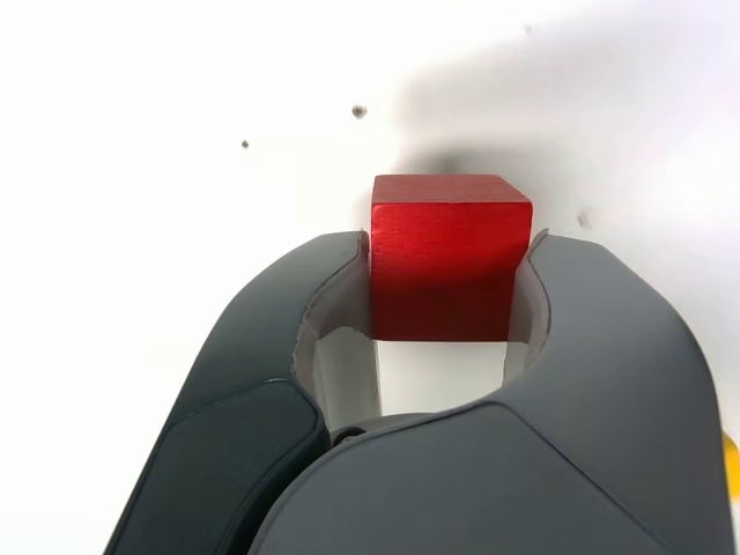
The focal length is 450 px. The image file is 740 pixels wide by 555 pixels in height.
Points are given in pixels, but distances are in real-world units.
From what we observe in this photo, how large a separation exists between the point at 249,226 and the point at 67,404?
179 mm

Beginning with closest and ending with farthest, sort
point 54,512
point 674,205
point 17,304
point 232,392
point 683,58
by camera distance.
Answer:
point 232,392
point 683,58
point 674,205
point 17,304
point 54,512

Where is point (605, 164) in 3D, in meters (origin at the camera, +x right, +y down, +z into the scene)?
(0.118, -0.056, 0.222)

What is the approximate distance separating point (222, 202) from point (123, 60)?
0.078 m

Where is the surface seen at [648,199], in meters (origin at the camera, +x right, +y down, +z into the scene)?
(0.143, -0.040, 0.228)

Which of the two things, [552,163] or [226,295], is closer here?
[552,163]

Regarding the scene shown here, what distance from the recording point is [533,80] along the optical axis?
20.8 centimetres

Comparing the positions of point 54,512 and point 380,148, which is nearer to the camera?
point 380,148

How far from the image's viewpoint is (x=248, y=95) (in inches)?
8.37

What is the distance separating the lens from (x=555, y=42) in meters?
0.202

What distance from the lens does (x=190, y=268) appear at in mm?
249

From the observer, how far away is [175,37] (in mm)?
205

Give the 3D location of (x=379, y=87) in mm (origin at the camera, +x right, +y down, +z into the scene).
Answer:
(6, -89, 210)

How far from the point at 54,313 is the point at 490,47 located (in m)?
0.277

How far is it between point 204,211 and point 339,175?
2.91 inches

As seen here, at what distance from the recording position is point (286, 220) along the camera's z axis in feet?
0.776

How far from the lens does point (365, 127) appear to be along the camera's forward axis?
8.55 inches

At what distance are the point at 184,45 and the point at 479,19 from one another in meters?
0.134

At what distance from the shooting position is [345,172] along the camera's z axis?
0.226 metres

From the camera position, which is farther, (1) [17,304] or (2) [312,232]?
(1) [17,304]

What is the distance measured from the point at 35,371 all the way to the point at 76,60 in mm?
190

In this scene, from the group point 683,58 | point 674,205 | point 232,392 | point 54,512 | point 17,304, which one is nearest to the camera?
point 232,392

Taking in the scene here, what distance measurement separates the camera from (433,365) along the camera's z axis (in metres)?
0.268
